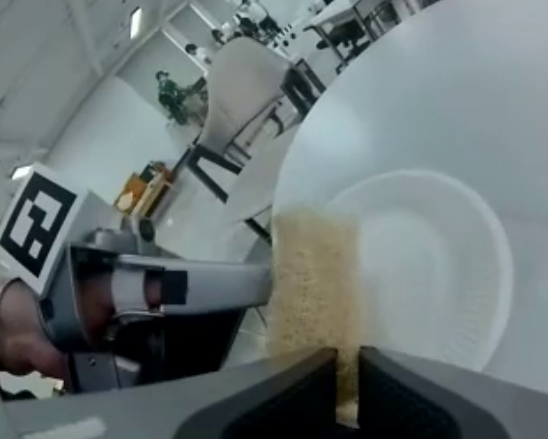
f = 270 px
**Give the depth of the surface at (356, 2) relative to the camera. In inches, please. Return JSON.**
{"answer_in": 59.6}

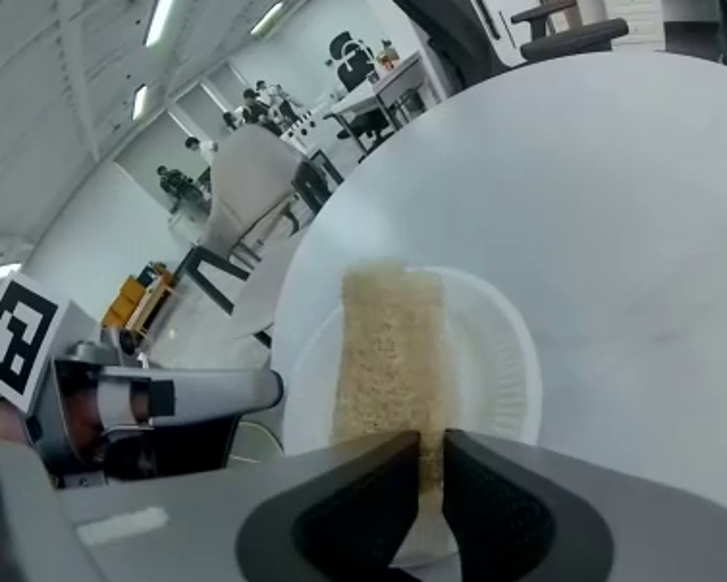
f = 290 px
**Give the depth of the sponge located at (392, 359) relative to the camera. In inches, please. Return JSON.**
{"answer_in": 4.5}

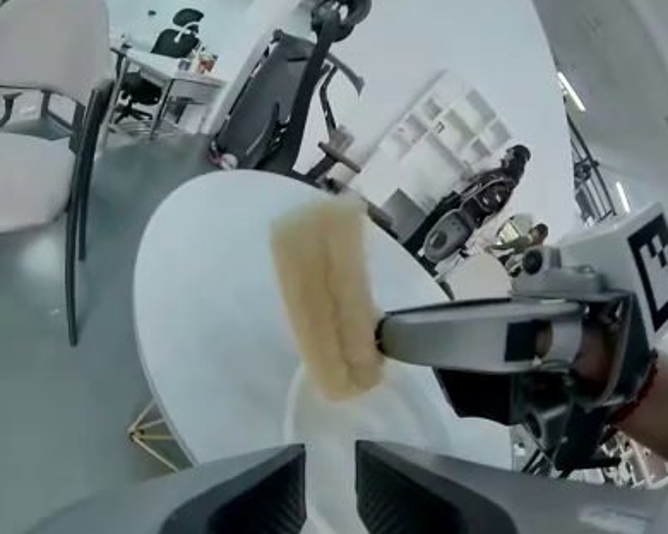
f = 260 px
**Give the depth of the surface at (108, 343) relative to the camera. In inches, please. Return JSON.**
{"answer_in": 23.2}

